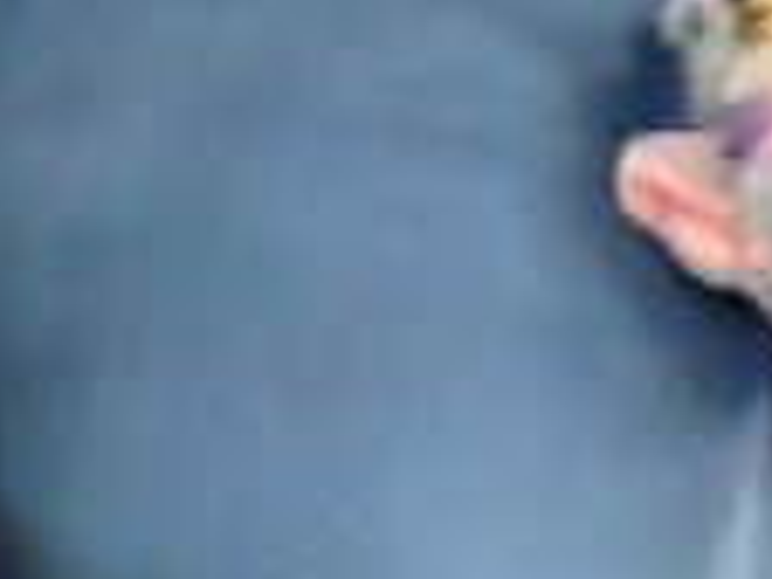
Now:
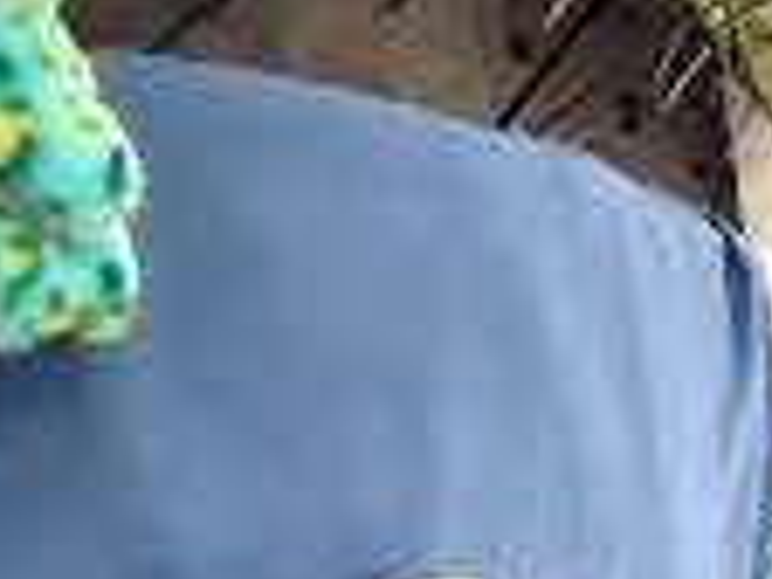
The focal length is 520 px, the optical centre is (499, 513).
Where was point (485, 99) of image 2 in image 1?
out of view
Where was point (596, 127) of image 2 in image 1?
out of view
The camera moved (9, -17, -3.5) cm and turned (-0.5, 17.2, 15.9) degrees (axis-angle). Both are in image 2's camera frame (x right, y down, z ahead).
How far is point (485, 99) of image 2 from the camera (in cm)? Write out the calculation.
Same point in image 1: out of view, so can't triangulate
Estimated depth ≈ 99.1 cm
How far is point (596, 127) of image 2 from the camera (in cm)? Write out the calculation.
Same point in image 1: out of view, so can't triangulate
Estimated depth ≈ 128.3 cm
